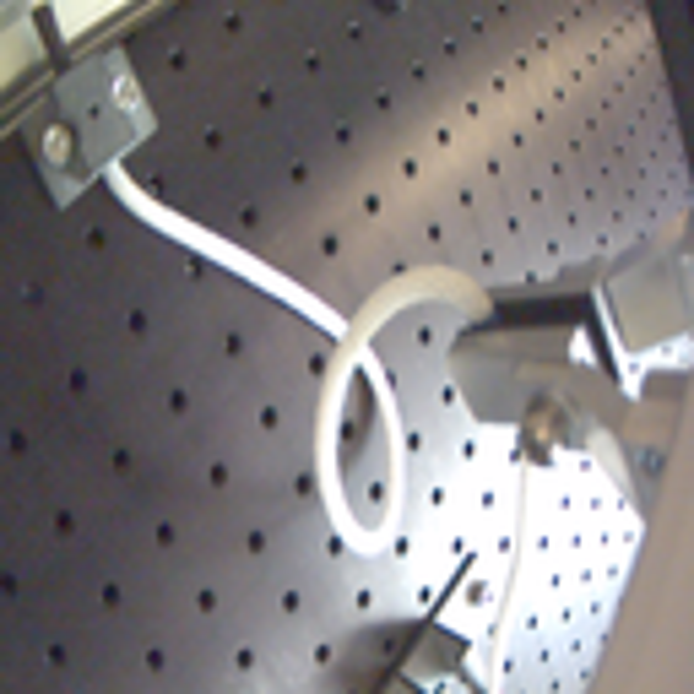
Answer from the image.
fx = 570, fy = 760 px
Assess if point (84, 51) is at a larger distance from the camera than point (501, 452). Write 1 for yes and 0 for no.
0

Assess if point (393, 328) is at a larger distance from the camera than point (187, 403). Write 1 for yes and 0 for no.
1

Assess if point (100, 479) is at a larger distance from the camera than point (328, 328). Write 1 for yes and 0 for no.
0

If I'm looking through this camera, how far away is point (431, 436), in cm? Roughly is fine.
24

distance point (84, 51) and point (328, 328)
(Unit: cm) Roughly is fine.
11

